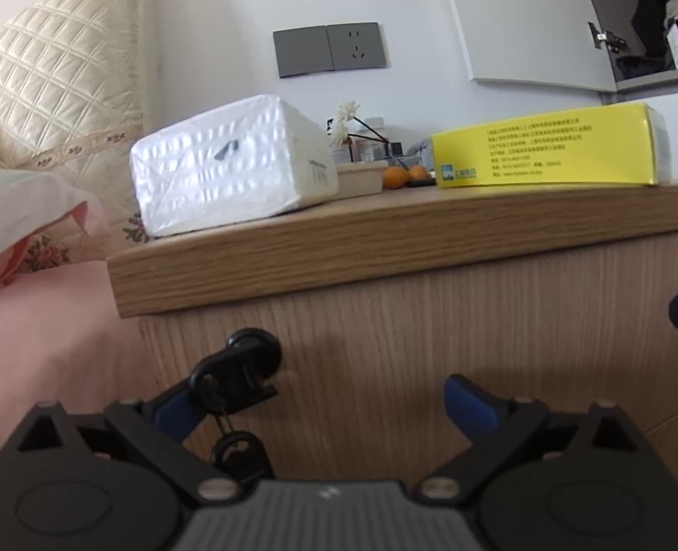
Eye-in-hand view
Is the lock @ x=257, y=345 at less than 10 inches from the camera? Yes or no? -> yes
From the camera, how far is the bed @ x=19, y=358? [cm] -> 15.6 centimetres
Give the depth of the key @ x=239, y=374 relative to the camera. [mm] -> 128 millimetres
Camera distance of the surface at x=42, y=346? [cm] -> 17.9 centimetres
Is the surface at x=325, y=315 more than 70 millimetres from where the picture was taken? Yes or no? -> yes
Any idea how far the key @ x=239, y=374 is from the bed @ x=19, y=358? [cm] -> 15.3 centimetres
